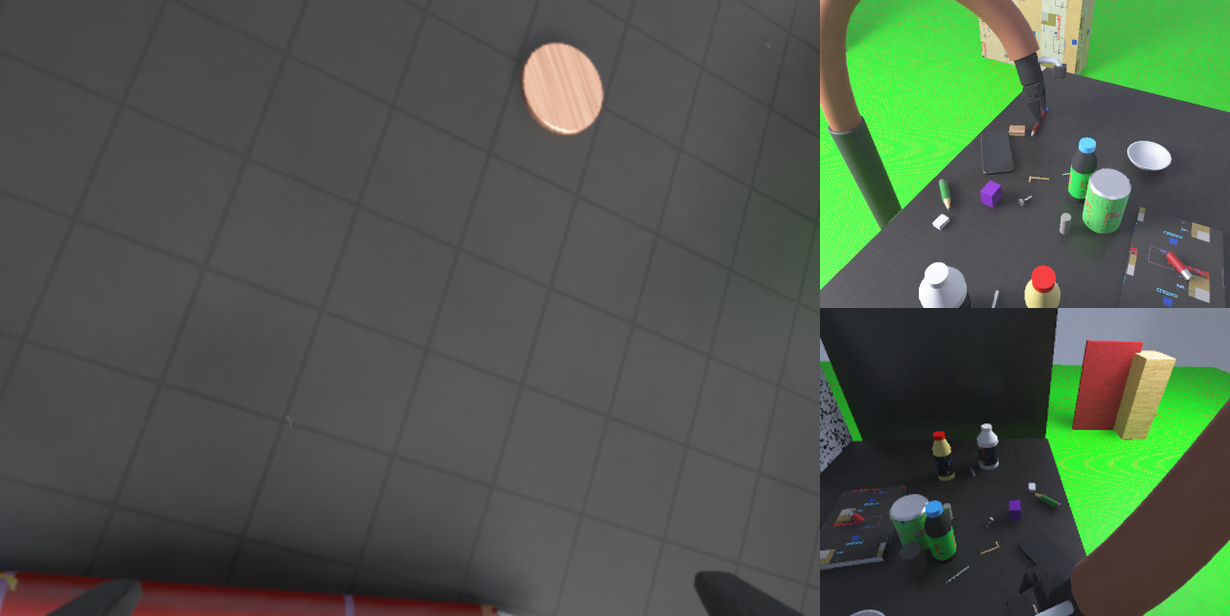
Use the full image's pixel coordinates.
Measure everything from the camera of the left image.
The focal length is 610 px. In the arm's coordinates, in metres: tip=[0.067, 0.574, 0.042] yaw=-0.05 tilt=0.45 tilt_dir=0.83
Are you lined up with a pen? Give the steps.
Pen: pixel (211, 613)
Going straight down, the gripper lands at: (376, 541)
Offset right in the image: about -0.036 m
Offset up in the image: about -0.009 m
Image right, in the arm's axes = (cos(yaw), sin(yaw)) = (cos(-0.05), sin(-0.05)) = (0.999, -0.050)
Image up, in the arm's axes = (-sin(yaw), cos(yaw)) = (0.050, 0.999)
Move = offset right * image right + offset up * image up = -0.036 * (0.999, -0.050) + (-0.009) * (0.050, 0.999) = (-0.036, -0.007) m
Target = tip + move = (0.067, 0.574) + (-0.036, -0.007) = (0.031, 0.567) m
Length of the move = sqrt((-0.036)^2 + (-0.007)^2) = 0.037 m
Lined up (within 0.02 m)? 0.037 >= 0.02, so no
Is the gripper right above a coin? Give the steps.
Coin: pixel (560, 89)
Going straight down, the gripper lands at: (376, 541)
Offset right in the image: about 0.049 m
Offset up in the image: about 0.113 m
Image right, in the arm's axes = (cos(yaw), sin(yaw)) = (cos(-0.05), sin(-0.05)) = (0.999, -0.050)
Image up, in the arm's axes = (-sin(yaw), cos(yaw)) = (0.050, 0.999)
Move = offset right * image right + offset up * image up = 0.049 * (0.999, -0.050) + 0.113 * (0.050, 0.999) = (0.055, 0.110) m
Target = tip + move = (0.067, 0.574) + (0.055, 0.110) = (0.122, 0.684) m
Length of the move = sqrt(0.055^2 + 0.110^2) = 0.123 m
Lined up (within 0.02 m)? 0.123 >= 0.02, so no
